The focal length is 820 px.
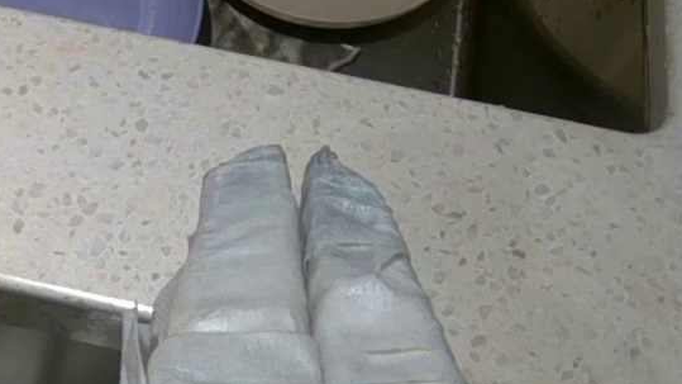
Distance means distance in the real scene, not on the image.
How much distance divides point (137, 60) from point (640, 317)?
7.00 inches

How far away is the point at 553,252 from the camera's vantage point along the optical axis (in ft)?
0.87

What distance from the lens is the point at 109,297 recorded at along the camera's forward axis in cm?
23.1

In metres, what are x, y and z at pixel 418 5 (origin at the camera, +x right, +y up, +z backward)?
(0.047, 0.121, -0.554)

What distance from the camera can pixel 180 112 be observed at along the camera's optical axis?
0.26 m

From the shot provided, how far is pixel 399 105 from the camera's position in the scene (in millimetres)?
280

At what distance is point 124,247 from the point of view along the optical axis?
0.24 meters

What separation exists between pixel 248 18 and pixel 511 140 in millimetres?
317

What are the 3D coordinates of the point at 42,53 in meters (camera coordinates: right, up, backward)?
(-0.100, 0.046, -0.265)

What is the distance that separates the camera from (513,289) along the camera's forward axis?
0.841 feet

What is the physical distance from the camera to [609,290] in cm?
26.2

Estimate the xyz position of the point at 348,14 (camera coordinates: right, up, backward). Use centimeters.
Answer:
(0.2, 11.8, -56.2)

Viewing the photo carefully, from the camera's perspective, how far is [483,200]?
26.9 centimetres

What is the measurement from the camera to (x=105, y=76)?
0.27 metres
